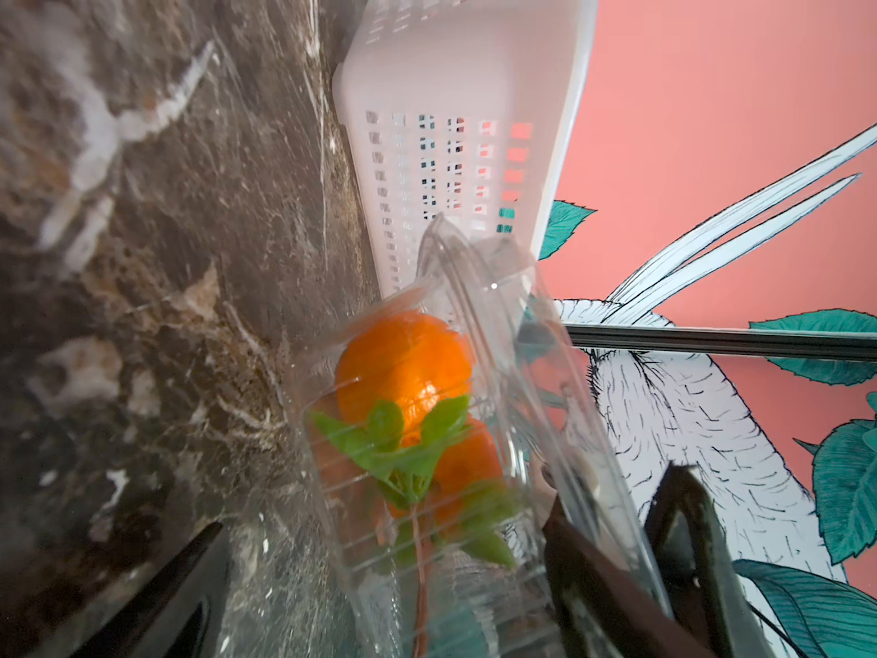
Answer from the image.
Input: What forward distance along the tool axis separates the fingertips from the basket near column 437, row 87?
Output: 139 millimeters
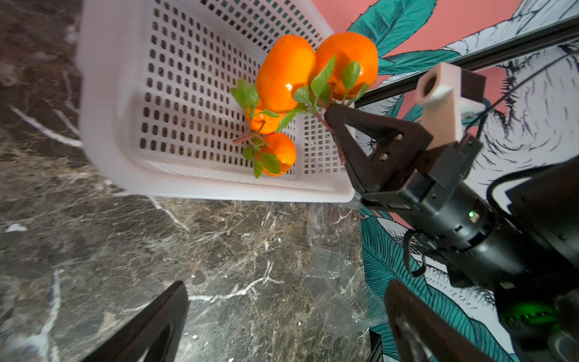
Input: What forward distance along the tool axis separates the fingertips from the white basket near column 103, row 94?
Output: 60 millimeters
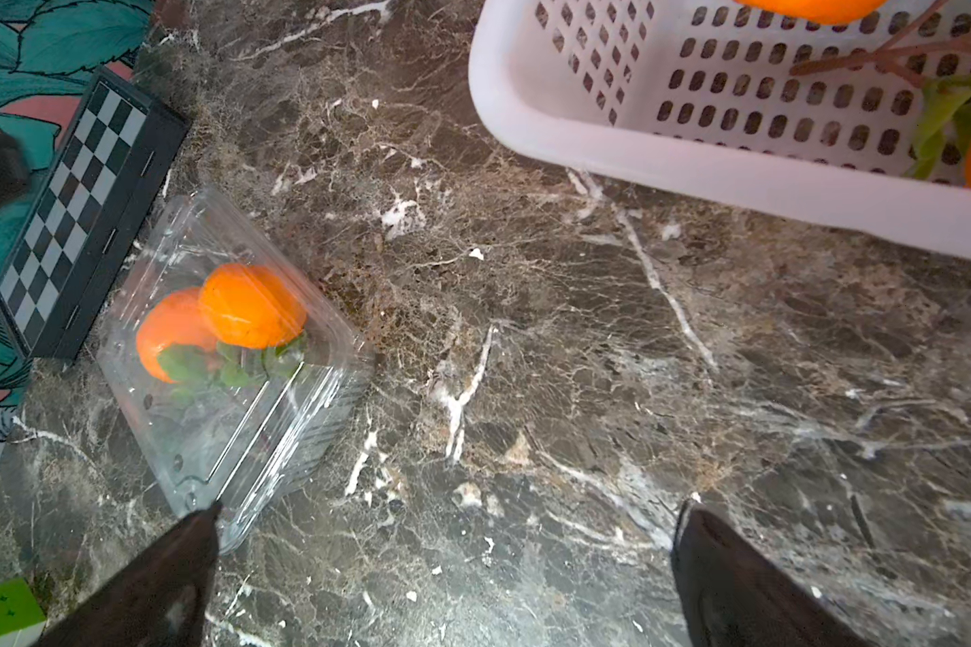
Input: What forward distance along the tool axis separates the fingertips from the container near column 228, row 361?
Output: 198 millimeters
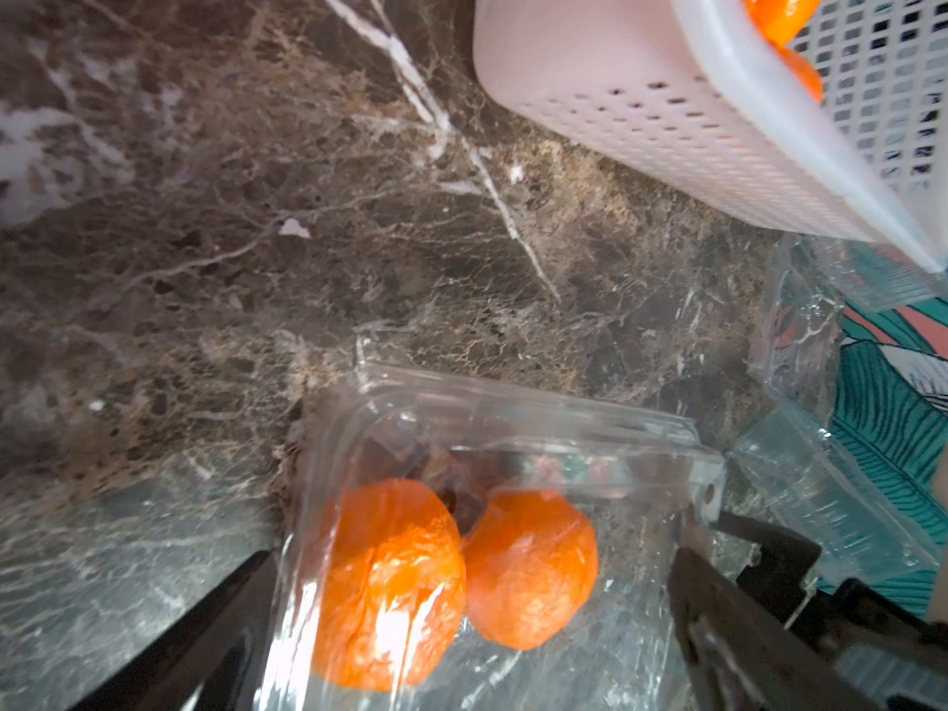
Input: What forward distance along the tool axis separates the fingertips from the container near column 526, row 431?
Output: 99 millimeters
